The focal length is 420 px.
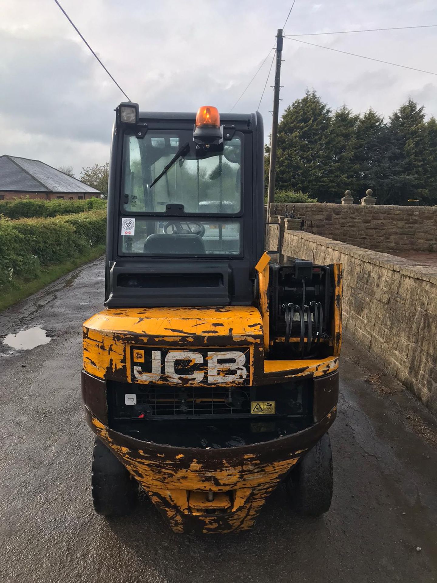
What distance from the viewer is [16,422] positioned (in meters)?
4.31

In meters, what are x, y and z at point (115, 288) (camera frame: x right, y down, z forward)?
(-0.71, -0.02, 2.88)

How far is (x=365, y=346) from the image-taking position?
251 inches

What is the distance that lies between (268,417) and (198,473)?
55 centimetres

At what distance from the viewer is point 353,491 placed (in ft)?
11.0

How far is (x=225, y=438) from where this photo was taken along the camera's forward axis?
2.47 metres

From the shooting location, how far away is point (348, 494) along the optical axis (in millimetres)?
3305

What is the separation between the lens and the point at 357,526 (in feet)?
9.71

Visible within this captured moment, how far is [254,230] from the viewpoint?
10.4ft

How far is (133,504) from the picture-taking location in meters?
2.99

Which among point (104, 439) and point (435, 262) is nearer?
point (104, 439)

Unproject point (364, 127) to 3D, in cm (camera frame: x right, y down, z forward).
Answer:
(1358, -1531, 3941)

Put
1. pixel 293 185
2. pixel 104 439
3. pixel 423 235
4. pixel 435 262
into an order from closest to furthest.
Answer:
pixel 104 439 < pixel 435 262 < pixel 423 235 < pixel 293 185

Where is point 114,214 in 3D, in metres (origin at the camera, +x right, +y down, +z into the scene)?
(-0.77, -0.57, 3.12)

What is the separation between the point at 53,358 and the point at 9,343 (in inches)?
47.6

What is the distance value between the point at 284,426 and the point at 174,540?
1.11m

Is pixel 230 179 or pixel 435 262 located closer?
pixel 230 179

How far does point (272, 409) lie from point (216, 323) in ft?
2.12

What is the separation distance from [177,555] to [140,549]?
244 mm

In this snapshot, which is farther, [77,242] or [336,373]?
[77,242]

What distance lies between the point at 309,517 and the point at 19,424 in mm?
2971

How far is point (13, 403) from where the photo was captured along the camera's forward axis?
15.6 feet

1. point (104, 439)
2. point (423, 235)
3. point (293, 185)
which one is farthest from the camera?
point (293, 185)
